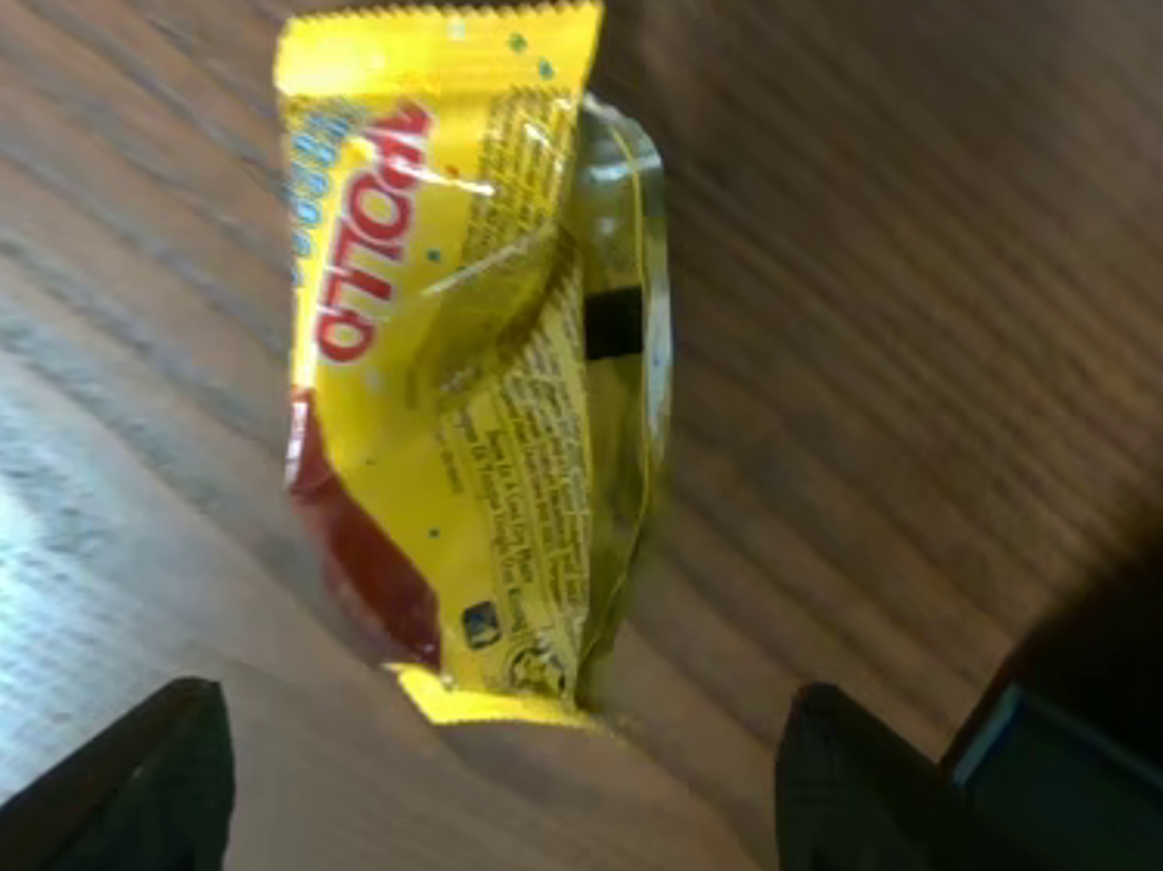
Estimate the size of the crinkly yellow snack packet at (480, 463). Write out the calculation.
True size ≈ 9.5 cm
Edge pixels: (467, 10), (488, 717)
Size in the image = √((488 - 467)² + (717 - 10)²) = 707 px
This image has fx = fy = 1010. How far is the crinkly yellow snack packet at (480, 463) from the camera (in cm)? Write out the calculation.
Distance = focal length · true size / size in the image = 1010 · 9.5 / 707 = 13.6 cm
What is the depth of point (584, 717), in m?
0.142
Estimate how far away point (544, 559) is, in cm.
13.7
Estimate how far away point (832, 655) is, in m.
0.186
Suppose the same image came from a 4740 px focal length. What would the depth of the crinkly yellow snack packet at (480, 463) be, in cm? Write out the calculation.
Distance = focal length · true size / size in the image = 4740 · 9.5 / 707 = 63.7 cm
